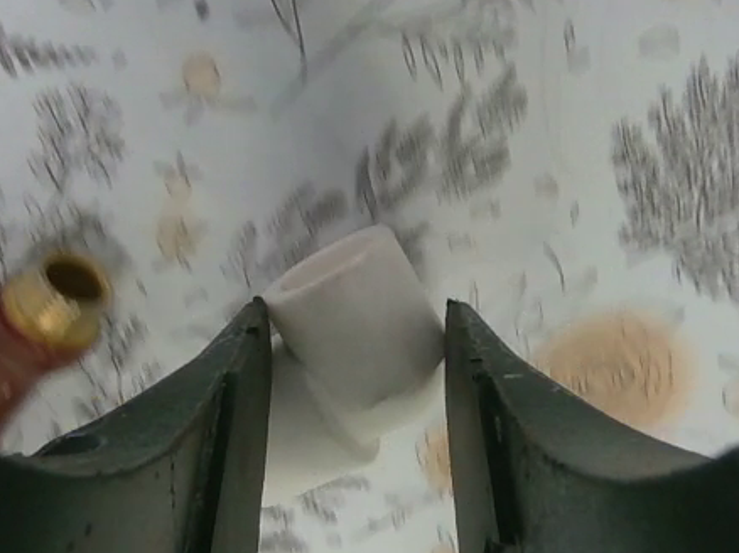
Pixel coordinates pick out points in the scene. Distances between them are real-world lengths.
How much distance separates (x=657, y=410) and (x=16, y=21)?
18.8 centimetres

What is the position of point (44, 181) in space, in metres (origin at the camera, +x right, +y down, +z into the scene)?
(-0.083, -0.024, 0.166)

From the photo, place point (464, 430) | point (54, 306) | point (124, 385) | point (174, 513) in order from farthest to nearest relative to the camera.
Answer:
point (124, 385) > point (54, 306) > point (464, 430) > point (174, 513)

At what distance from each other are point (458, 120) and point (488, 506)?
86 millimetres

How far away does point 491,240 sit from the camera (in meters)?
0.163

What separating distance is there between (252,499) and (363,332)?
0.145 feet

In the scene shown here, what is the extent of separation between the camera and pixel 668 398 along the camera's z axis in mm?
176

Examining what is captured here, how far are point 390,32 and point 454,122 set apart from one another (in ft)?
0.082

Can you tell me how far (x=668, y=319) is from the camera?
0.167 m

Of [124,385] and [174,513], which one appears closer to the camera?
[174,513]

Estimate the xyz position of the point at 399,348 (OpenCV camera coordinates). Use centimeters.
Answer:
(0.7, 1.7, 15.8)

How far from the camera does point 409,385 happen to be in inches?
6.37

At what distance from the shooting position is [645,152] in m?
0.151

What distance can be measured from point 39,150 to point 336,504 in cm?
12.8

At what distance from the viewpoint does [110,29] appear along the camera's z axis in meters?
0.150

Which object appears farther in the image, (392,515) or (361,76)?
(392,515)

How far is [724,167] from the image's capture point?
0.497ft

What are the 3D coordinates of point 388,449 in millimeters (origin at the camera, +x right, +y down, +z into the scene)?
(5, 48, 189)

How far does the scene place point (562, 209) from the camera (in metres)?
0.158

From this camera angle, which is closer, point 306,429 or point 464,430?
point 464,430

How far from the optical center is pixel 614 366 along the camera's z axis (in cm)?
17.4

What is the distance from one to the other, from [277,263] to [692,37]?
0.110 meters

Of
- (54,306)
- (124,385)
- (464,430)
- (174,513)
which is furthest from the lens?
(124,385)
